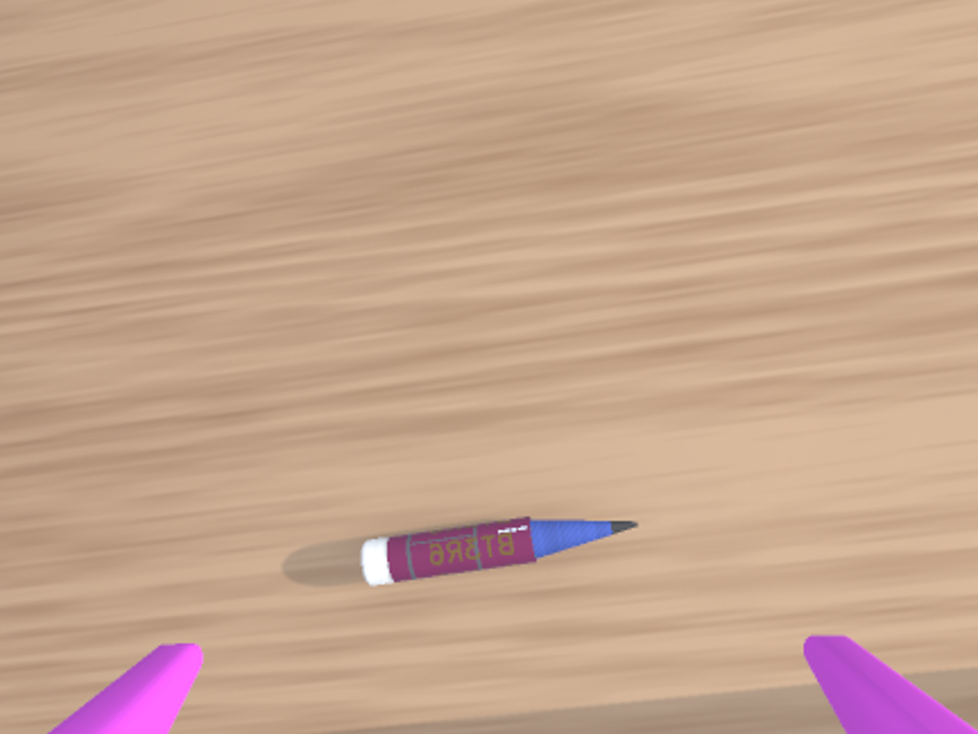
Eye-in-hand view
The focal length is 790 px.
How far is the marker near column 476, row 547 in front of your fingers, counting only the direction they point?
4.5 inches
